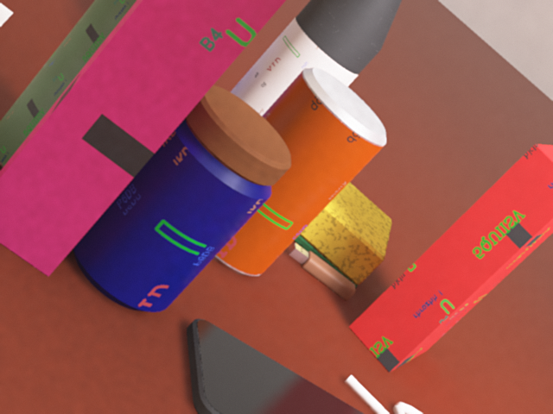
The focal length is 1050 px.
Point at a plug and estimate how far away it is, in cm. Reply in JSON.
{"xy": [323, 272], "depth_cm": 72.5}
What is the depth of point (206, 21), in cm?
44.3
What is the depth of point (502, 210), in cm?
66.0
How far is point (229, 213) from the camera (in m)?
0.50
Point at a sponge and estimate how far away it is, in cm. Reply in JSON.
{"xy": [348, 235], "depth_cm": 74.6}
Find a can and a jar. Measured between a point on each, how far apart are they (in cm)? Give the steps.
Can: pixel (318, 169), depth ≈ 60.8 cm
Jar: pixel (184, 203), depth ≈ 49.1 cm
Offset across the image ≈ 7.0 cm
Depth offset = 60.8 - 49.1 = 11.7 cm
Straight-line distance = √(offset across the image² + depth offset²) = √(7.0² + 11.7²) = 13.6 cm
